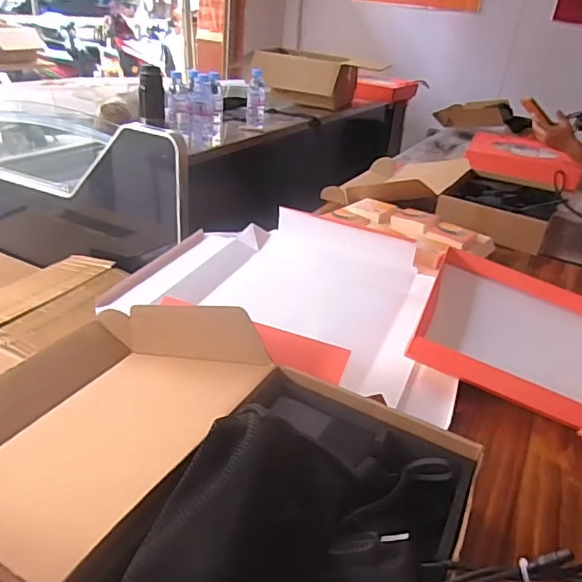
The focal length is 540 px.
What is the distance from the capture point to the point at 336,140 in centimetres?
284.1

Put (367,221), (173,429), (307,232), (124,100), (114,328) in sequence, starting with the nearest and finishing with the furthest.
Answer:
(173,429), (114,328), (307,232), (367,221), (124,100)

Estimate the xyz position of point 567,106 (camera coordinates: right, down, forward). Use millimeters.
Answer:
(1121, -750, 2181)

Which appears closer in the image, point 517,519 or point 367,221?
point 517,519

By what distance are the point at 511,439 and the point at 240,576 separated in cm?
45.2

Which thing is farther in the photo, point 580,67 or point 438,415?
point 580,67

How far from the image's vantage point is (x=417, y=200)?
135.6cm

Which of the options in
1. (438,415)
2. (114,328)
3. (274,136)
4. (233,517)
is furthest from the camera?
(274,136)

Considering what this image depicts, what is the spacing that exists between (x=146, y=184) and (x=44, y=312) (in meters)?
1.410

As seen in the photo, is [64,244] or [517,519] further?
[64,244]

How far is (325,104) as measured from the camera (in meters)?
2.186

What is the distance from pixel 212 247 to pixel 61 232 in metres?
1.165

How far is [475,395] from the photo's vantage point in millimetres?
772

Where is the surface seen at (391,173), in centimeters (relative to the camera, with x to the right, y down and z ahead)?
(32.6, -38.3, 175.4)

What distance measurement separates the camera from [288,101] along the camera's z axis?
7.491ft

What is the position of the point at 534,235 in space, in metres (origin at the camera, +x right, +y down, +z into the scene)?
(0.571, -0.129, 1.261)

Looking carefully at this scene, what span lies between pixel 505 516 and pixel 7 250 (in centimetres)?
188.2

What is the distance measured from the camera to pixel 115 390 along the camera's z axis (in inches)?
27.17

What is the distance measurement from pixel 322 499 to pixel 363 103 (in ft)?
7.615

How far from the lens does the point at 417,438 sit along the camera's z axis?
1.947ft

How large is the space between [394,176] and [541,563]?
1.458 meters

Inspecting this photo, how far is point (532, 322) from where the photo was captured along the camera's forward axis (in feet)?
3.252

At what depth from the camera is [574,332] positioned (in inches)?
38.96
